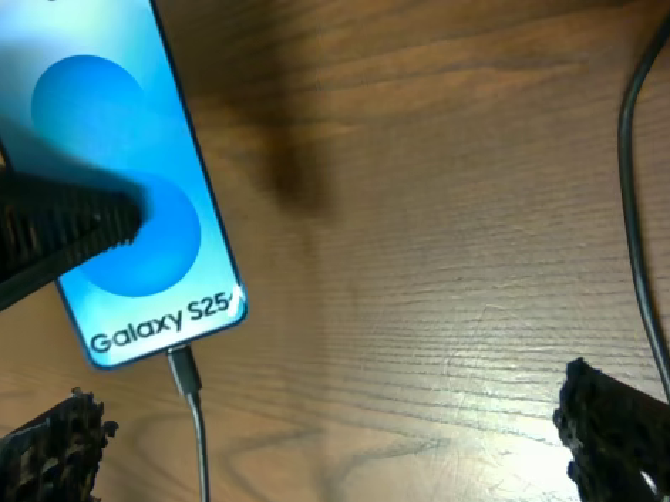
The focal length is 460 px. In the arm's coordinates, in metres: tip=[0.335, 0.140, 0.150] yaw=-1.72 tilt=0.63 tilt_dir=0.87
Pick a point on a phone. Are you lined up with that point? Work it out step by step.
Phone: at (67, 59)
Going straight down, the gripper lands at: (483, 293)
Error right in the image ≈ -0.131 m
Error up in the image ≈ 0.101 m
Image right, in the arm's axes = (cos(yaw), sin(yaw)) = (cos(-1.72), sin(-1.72)) = (-0.149, -0.989)
Image up, in the arm's axes = (-sin(yaw), cos(yaw)) = (0.989, -0.149)
Move = error right · image right + error up · image up = -0.131 · (-0.149, -0.989) + 0.101 · (0.989, -0.149) = (0.119, 0.115) m
Goal = tip + move = (0.335, 0.140) + (0.119, 0.115) = (0.454, 0.255) m
Length of the move = √(0.119² + 0.115²) = 0.165 m
Lined up (within 0.02 m)? 0.165 ≥ 0.02, so no
